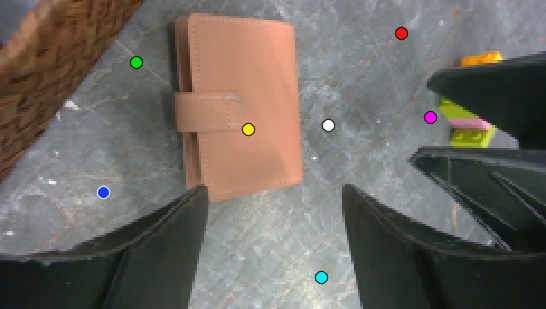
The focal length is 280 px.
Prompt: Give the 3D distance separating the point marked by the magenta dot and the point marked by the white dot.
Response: 12.3cm

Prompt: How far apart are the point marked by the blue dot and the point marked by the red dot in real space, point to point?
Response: 26.2cm

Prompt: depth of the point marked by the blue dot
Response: 15.8cm

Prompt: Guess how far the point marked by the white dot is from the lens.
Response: 22.2cm

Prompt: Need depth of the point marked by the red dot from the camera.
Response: 24.6cm

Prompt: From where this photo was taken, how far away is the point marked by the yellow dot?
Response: 16.8cm

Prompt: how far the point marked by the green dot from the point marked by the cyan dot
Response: 21.0cm

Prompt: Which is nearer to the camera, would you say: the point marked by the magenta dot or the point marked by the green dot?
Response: the point marked by the green dot

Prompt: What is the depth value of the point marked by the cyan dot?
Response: 23.5cm

